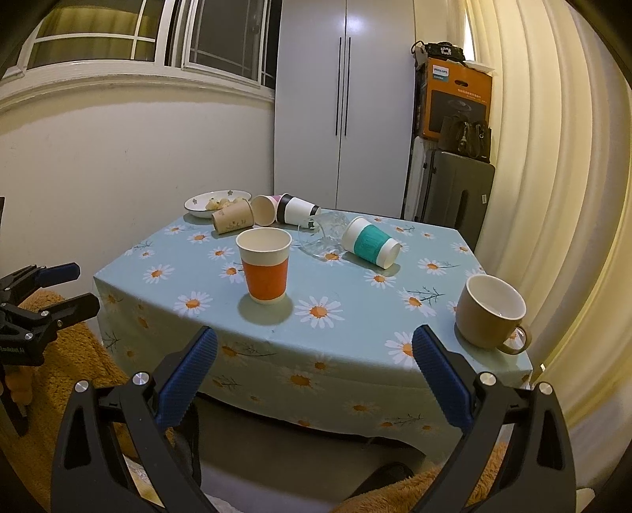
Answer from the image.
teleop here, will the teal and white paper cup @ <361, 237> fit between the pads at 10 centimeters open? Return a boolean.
true
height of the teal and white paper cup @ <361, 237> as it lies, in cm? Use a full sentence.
The teal and white paper cup @ <361, 237> rises 6.3 centimeters from the tabletop.
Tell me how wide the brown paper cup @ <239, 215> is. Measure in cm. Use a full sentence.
The physical width of the brown paper cup @ <239, 215> comes out to 5.8 centimeters.
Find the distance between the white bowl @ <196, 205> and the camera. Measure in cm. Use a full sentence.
From the viewpoint of this photo, the white bowl @ <196, 205> is 66.7 centimeters away.
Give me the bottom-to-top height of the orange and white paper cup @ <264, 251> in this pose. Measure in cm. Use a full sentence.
In this pose, the height of the orange and white paper cup @ <264, 251> is 8.9 centimeters.
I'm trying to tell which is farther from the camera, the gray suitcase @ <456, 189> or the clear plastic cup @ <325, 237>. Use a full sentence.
Measured from the camera, the farther of the gray suitcase @ <456, 189> and the clear plastic cup @ <325, 237> is the gray suitcase.
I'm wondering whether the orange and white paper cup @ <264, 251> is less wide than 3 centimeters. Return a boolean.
false
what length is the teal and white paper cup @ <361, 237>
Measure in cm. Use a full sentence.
Along its longest axis, the teal and white paper cup @ <361, 237> measures 10.4 centimeters.
